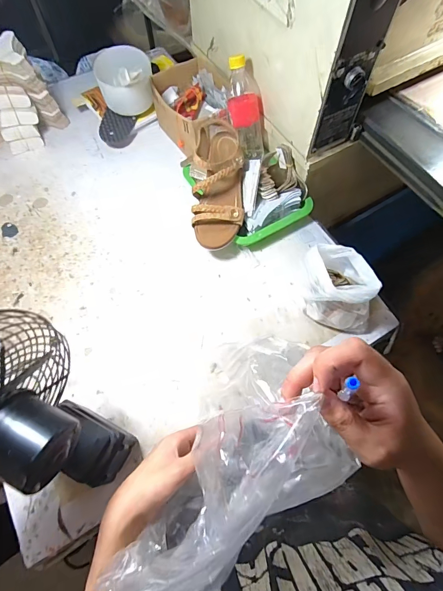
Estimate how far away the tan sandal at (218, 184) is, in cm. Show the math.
Endpoints: (218, 119), (217, 250)
True span: about 24.7 cm
Span in pixels = sqrt((218 - 217)^2 + (250 - 119)^2) = 131 px
Focal length: about 340 px
Distance from the camera = focal length * true span / span in pixels = 340 * 24.7 / 131 = 64.1 cm
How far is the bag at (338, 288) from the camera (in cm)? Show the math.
Endpoints: (342, 245), (342, 331)
True span: about 15.1 cm
Span in pixels = 331 - 245 = 86 px
Distance from the camera = focal length * true span / span in pixels = 340 * 15.1 / 86 = 59.7 cm
